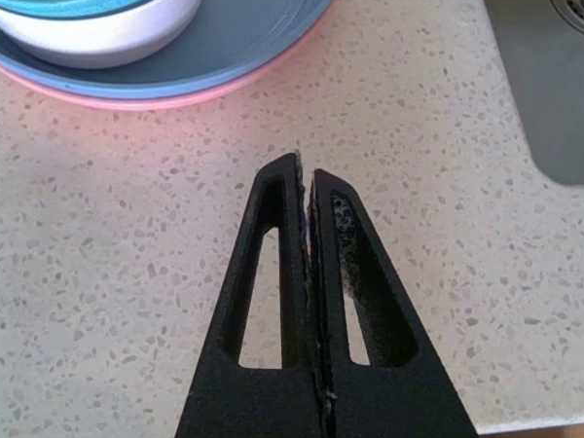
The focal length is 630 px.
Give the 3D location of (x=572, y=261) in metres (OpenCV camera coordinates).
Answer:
(0.122, 0.018, 0.286)

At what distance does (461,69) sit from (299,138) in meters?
0.093

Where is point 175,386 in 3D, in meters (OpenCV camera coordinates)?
(-0.046, 0.067, 0.249)

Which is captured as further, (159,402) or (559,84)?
(559,84)

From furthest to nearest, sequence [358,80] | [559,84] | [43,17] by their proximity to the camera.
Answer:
[559,84], [358,80], [43,17]

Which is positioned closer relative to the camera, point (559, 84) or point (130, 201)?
point (130, 201)

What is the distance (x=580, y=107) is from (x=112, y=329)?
47.9 centimetres

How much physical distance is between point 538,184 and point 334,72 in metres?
0.109

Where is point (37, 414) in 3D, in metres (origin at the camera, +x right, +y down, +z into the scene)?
(-0.099, 0.076, 0.240)

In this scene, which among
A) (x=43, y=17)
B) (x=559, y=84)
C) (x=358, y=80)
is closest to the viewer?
(x=43, y=17)

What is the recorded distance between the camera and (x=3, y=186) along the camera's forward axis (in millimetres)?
274

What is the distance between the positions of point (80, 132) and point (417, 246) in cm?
16.2

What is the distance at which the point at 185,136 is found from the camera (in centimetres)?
29.3

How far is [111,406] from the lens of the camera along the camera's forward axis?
24.3cm

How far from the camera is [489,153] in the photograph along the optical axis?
304 mm

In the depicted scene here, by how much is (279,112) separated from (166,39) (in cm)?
6.3

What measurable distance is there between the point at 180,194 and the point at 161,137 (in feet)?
0.102

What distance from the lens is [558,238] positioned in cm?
28.9

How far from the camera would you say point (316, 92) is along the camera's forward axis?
30.9cm

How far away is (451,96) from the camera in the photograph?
315 mm

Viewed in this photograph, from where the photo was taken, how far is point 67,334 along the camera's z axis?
0.252 m

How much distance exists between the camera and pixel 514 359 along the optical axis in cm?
26.6

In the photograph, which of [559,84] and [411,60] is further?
[559,84]
